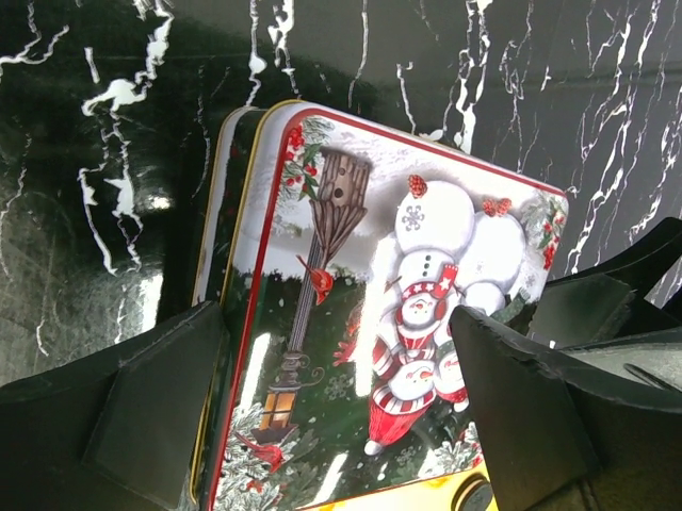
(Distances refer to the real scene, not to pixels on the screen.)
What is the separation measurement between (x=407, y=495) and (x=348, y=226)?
279mm

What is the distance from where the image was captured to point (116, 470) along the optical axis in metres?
0.080

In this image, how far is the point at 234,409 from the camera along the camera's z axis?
14.9cm

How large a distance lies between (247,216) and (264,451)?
92 mm

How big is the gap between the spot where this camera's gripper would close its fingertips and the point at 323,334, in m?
0.015

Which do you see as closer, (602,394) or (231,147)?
(602,394)

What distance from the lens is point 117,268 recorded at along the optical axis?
0.172 meters

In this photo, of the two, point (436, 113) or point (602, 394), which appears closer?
point (602, 394)

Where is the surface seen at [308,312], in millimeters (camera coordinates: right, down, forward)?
(-13, 20, 153)

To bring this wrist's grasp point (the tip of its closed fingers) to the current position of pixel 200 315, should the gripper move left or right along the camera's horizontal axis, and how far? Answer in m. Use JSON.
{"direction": "left", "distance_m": 0.041}

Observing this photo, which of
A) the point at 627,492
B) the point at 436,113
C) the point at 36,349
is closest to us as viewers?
the point at 627,492

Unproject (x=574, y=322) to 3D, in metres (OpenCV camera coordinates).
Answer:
(0.145, 0.039, 0.258)

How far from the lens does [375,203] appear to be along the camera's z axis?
155mm

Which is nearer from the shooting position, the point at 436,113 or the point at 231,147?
the point at 231,147

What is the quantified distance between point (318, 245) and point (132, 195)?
3.22 inches

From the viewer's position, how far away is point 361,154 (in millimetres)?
147

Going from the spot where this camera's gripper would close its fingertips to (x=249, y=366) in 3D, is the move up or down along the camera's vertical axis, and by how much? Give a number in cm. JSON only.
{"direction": "down", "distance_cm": 1.9}

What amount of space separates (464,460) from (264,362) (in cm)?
14.8

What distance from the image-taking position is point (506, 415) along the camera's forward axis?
0.330 ft

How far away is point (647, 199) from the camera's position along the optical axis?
0.435 metres

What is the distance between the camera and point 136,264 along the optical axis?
176mm

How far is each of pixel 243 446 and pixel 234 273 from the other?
6.7 centimetres

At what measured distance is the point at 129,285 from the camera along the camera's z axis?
0.177 m

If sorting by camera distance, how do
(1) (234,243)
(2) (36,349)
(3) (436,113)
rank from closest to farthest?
(1) (234,243) < (2) (36,349) < (3) (436,113)

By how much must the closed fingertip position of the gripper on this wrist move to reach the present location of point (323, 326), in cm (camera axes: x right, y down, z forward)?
(-0.5, 0.6, 0.9)

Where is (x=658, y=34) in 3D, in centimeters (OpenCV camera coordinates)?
(27.1, -19.3, 35.3)

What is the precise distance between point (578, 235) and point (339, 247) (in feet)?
1.013
